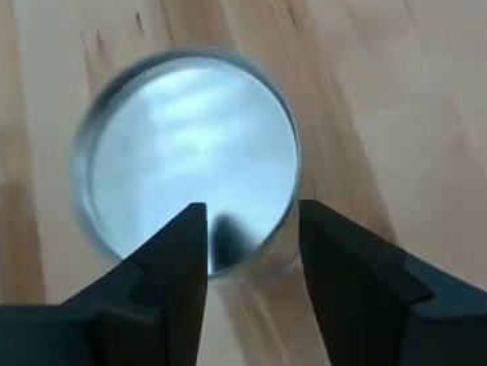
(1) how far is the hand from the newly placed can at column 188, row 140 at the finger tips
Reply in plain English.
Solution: It measures 4.0 cm.
